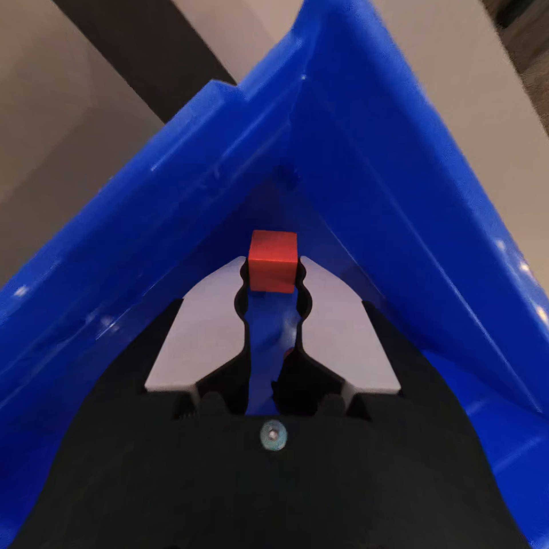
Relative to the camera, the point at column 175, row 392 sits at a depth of 61 mm.
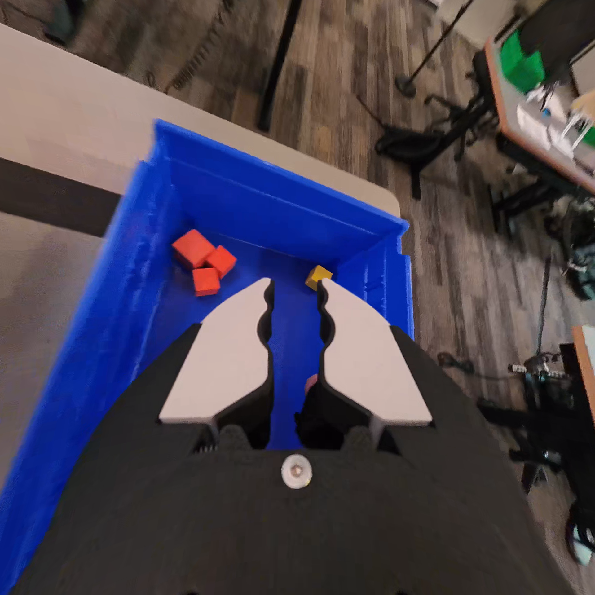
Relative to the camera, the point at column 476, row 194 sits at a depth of 2408 mm.
